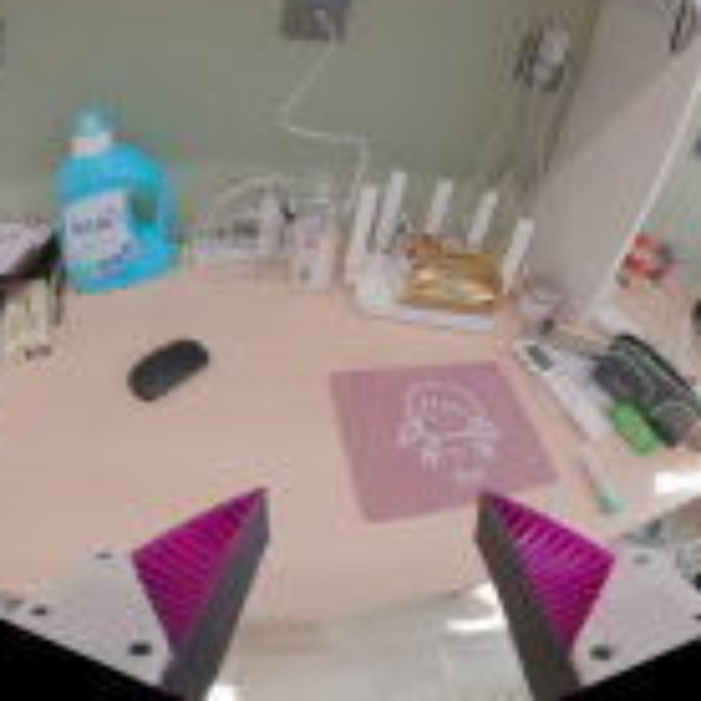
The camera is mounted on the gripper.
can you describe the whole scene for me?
an open gripper with magenta ridged pads is over a light wooden desk against a green wall. there's a black mouse on the left, a pinkish mat with a white cartoon drawing near the middle, and a blue jug-like bottle at the back left. a white router with several antennas and a shiny gold item sit at the back, with a dark pouch and some small items on the right.
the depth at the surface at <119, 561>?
Close to 0.095 m.
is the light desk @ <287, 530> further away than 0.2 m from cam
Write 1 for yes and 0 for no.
1
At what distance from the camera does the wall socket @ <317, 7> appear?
Maybe 0.478 m.
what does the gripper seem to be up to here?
maybe moving the mouse onto the mouse pad
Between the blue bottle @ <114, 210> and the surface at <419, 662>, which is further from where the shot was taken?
That would be the surface at <419, 662>.
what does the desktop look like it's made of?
light wood or wood-look laminate
